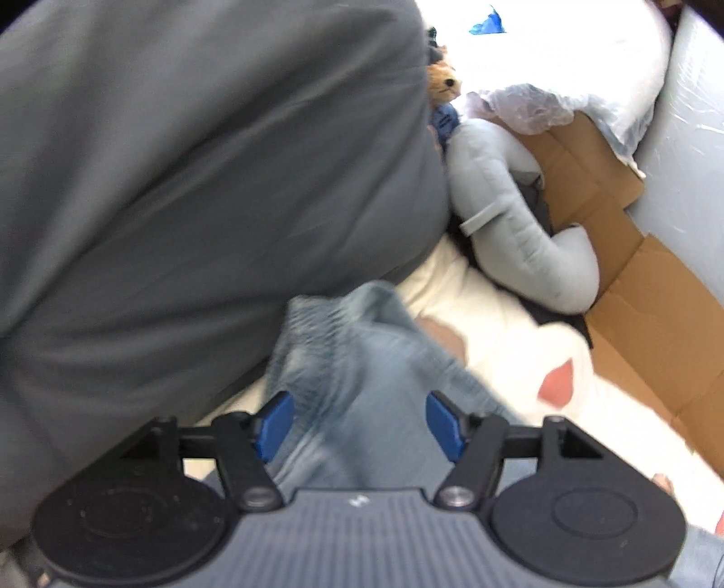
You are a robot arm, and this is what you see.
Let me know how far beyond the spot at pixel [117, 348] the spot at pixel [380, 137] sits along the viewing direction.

3.1 inches

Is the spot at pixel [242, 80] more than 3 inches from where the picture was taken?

Yes

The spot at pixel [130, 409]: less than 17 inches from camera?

Yes

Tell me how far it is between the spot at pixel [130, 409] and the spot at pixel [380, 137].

12.3 inches

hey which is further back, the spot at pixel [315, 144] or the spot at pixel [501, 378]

The spot at pixel [501, 378]

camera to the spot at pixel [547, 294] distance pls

14.6 inches

